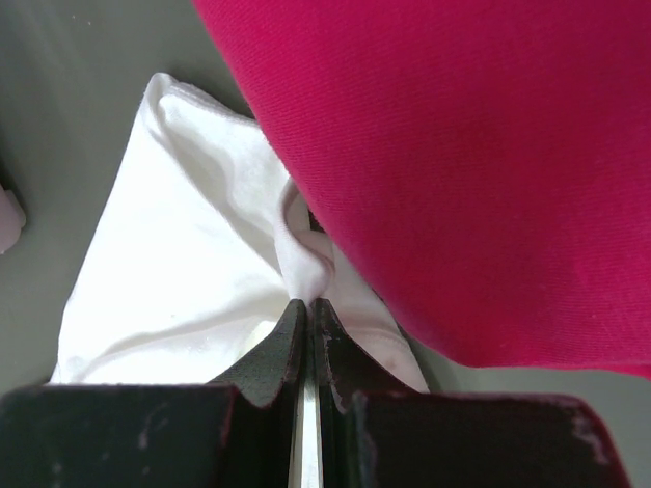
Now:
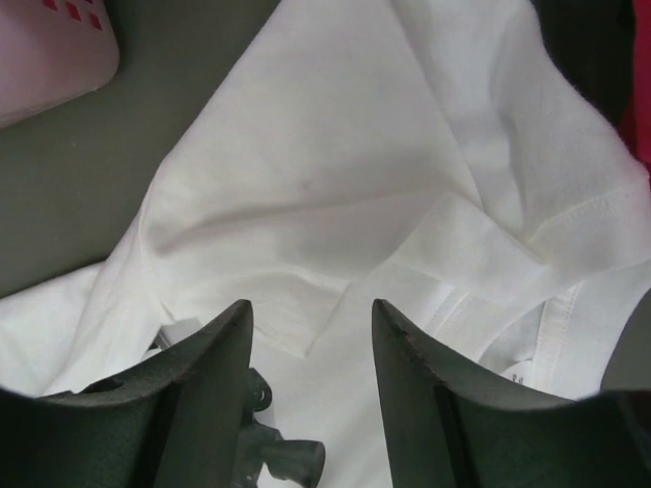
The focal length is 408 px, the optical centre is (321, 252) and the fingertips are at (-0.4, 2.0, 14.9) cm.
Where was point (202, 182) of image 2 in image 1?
[100, 318]
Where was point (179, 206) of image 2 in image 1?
[87, 339]
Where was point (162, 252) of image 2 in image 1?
[83, 376]
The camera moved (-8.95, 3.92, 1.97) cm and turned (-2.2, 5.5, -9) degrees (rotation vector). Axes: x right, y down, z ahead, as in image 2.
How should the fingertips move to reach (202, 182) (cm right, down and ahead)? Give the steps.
Match in image 1: (100, 318)
Lens distortion: small
Without the rotation = (100, 318) rotated by (2.2, -5.5, 9) degrees = (41, 265)
Parallax in x = 41 - 202 = -161 px
Pixels from centre = 41 - 321 = -280 px
Depth = (focal length · move right - pixels from centre · move ahead) / parallax = (408 · (-8.95) - (-280) · 1.97) / (-161) = (-3651.6 - (-551.6)) / (-161) = -3100 / (-161) = 19.3 cm
Right of the camera = (x - centre x) · depth / focal length = (202 - 321) · 19.3 / 408 = -5.6 cm
Down from the camera = (y - centre y) · depth / focal length = (182 - 252) · 19.3 / 408 = -3.3 cm
Offset = (right, down, depth) - fingertips = (-5.6, -3.3, 19.3) - (-0.4, 2.0, 14.9) = (-5.2, -5.3, 4.4) cm
Between the fingers? no
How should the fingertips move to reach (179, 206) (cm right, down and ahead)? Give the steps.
Match in image 1: (87, 339)
Lens distortion: small
Without the rotation = (87, 339) rotated by (2.2, -5.5, 9) degrees = (23, 285)
Parallax in x = 23 - 179 = -156 px
Pixels from centre = 23 - 321 = -298 px
Depth = (focal length · move right - pixels from centre · move ahead) / parallax = (408 · (-8.95) - (-298) · 1.97) / (-156) = (-3651.6 - (-587.06)) / (-156) = -3064.54 / (-156) = 19.6 cm
Right of the camera = (x - centre x) · depth / focal length = (179 - 321) · 19.6 / 408 = -6.8 cm
Down from the camera = (y - centre y) · depth / focal length = (206 - 252) · 19.6 / 408 = -2.2 cm
Offset = (right, down, depth) - fingertips = (-6.8, -2.2, 19.6) - (-0.4, 2.0, 14.9) = (-6.4, -4.2, 4.7) cm
Between the fingers? no
